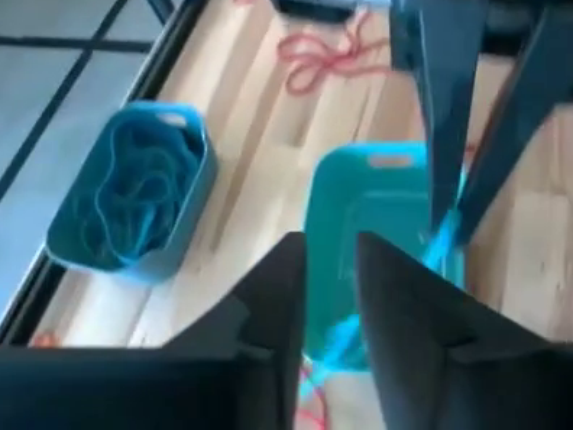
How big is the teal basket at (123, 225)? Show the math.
Actual size ≈ 15.1 cm
Edges: (105, 271), (170, 105)
Size in the image = √((170 - 105)² + (271 - 105)²) = 178 px
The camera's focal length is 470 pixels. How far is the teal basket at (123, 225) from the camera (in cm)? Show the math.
Depth = focal length × actual size / size in the image = 470 × 15.1 / 178 = 39.9 cm
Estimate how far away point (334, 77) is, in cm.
45.6
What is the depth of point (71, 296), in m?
0.411
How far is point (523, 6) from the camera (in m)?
0.149
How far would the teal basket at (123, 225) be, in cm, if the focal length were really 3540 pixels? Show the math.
Depth = focal length × actual size / size in the image = 3540 × 15.1 / 178 = 300.3 cm
